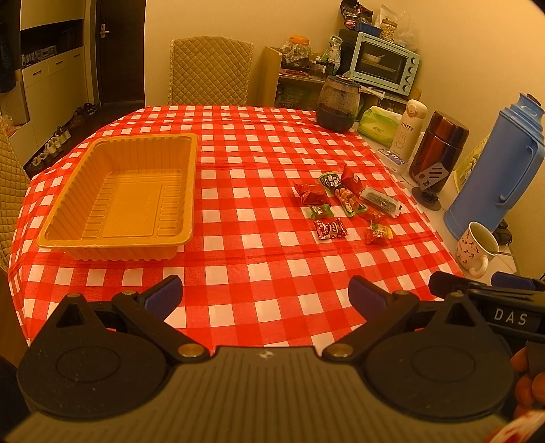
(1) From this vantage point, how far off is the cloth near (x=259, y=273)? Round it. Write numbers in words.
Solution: Thirty-three centimetres.
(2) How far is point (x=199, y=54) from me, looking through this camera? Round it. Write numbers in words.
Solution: One hundred eight centimetres.
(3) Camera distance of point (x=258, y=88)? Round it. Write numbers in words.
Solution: One hundred forty-three centimetres.
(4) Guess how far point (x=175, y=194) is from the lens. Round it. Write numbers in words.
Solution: Forty-two centimetres.
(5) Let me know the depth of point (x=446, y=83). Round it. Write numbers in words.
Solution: Ninety-eight centimetres.
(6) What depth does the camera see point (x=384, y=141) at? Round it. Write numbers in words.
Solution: Seventy-three centimetres.
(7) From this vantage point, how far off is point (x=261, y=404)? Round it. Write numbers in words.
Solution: Four centimetres.
